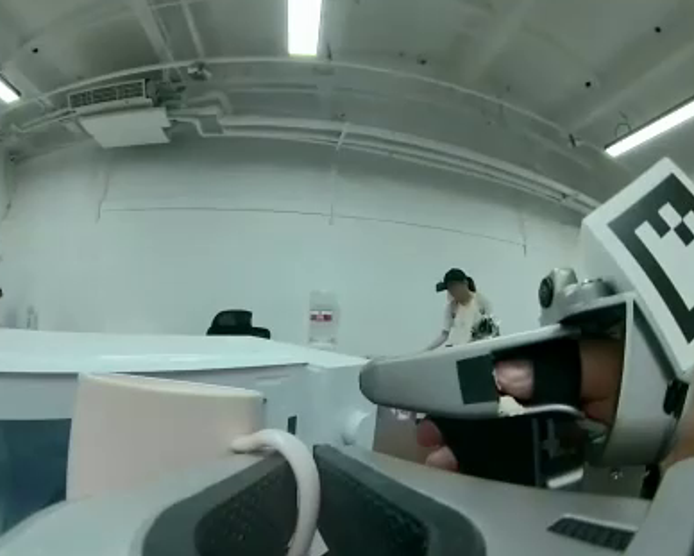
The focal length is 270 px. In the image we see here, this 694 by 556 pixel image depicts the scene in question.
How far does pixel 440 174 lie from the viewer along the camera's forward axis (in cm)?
306.1

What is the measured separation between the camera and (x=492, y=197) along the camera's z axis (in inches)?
124.69

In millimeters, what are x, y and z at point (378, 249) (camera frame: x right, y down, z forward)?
(316, -290, 2757)

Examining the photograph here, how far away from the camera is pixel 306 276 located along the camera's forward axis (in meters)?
2.556

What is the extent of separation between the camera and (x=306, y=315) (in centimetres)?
248.7

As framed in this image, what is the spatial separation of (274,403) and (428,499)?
0.674 ft

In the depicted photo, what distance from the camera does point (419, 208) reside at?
2.934 meters

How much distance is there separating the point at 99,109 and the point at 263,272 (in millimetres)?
2285

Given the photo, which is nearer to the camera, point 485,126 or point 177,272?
point 177,272

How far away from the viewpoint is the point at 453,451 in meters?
0.124

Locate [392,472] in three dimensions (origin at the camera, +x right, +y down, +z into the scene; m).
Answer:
(0.017, 0.062, 0.074)

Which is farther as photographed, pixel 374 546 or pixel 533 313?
pixel 533 313

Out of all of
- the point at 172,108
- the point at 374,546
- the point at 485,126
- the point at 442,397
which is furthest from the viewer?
the point at 485,126

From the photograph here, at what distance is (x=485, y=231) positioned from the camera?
10.058ft

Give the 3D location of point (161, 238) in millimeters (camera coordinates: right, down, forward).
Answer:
(-1820, -444, 2319)

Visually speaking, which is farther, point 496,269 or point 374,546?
point 496,269

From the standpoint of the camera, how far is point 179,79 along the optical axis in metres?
1.992

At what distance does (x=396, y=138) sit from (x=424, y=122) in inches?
25.33

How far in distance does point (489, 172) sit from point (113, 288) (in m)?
4.072

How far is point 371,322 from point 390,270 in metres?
0.561

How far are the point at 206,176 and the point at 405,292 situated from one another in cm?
236.5

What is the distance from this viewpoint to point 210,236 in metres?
2.426

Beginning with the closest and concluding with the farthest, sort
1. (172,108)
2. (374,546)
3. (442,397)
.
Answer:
(374,546) < (442,397) < (172,108)
